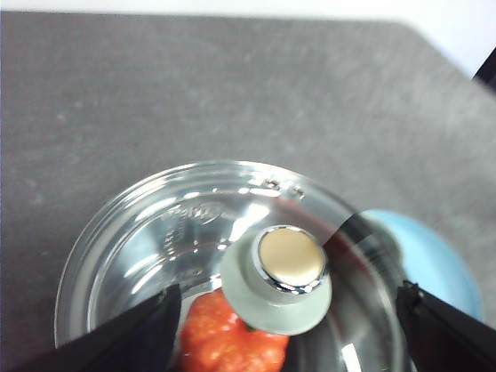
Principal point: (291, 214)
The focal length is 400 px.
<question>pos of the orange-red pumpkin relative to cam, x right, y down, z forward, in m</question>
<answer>(-0.039, 0.085, 0.268)</answer>
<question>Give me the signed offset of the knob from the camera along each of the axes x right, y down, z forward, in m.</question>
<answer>(-0.007, 0.034, 0.216)</answer>
